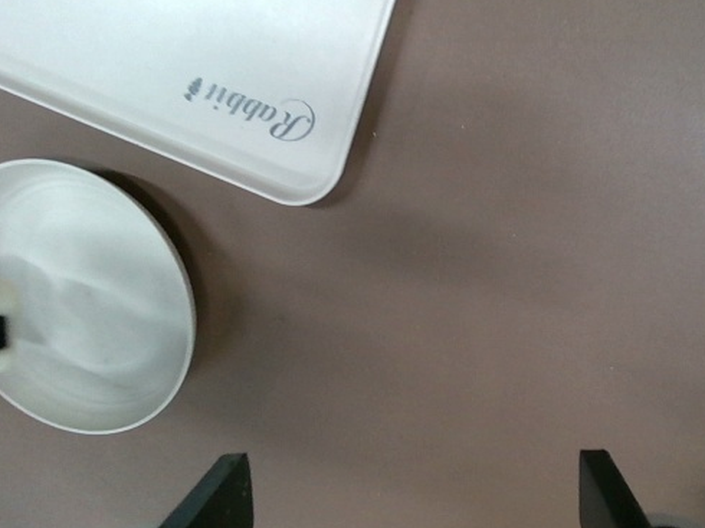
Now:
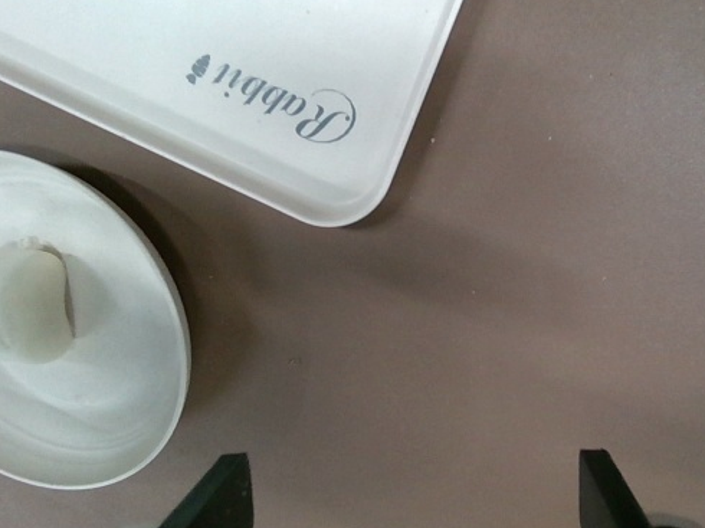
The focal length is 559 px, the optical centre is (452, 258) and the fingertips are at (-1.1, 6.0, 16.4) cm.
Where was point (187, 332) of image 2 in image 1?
[192, 301]
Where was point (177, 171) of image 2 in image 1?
[180, 170]
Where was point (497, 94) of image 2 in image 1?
[420, 96]
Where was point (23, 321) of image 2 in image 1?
[63, 295]
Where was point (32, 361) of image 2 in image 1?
[70, 333]
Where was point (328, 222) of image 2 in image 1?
[296, 201]
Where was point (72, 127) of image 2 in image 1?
[97, 139]
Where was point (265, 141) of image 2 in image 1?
[246, 142]
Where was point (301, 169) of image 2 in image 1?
[274, 161]
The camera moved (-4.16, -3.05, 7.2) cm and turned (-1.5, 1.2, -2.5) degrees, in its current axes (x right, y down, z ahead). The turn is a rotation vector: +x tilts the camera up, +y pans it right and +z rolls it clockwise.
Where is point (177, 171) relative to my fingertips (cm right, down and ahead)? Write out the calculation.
Same point in image 1: (180, 170)
Lens distortion: small
Without the rotation = (180, 170) rotated by (1.5, -1.2, 2.5) degrees = (169, 142)
Shift in y = 142 - 171 = -29 px
Pixels from centre = 142 - 258 = -116 px
Depth = (focal length * move down - pixels from centre * move ahead) / shift = (559 * (-3.05) - (-116) * 7.2) / (-29) = (-1704.95 - (-835.2)) / (-29) = -869.75 / (-29) = 30.0 cm
Right of the camera ~ -14.9 cm
Down from the camera ~ -4.7 cm
From the fingertips = (right, down, depth) - fingertips = (-14.9, -4.7, 30.0) - (-1.1, 6.0, 16.4) = (-13.8, -10.7, 13.6) cm
If I closed now, would that point be between the fingertips? no
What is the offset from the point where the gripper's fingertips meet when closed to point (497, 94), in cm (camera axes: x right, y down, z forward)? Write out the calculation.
Same point in image 1: (420, 96)
Lens distortion: small
Without the rotation = (420, 96) rotated by (1.5, -1.2, 2.5) degrees = (415, 78)
Shift in x = 415 - 497 = -82 px
Pixels from centre = 415 - 452 = -37 px
Depth = (focal length * move right - pixels from centre * move ahead) / shift = (559 * (-4.16) - (-37) * 7.2) / (-82) = (-2325.44 - (-266.4)) / (-82) = -2059.04 / (-82) = 25.1 cm
Right of the camera = (x - centre x) * depth / focal length = (497 - 452) * 25.1 / 559 = 2.0 cm
Down from the camera = (y - centre y) * depth / focal length = (94 - 258) * 25.1 / 559 = -7.4 cm
From the fingertips = (right, down, depth) - fingertips = (2.0, -7.4, 25.1) - (-1.1, 6.0, 16.4) = (3.1, -13.4, 8.7) cm
If I closed now, would that point be between the fingertips? no
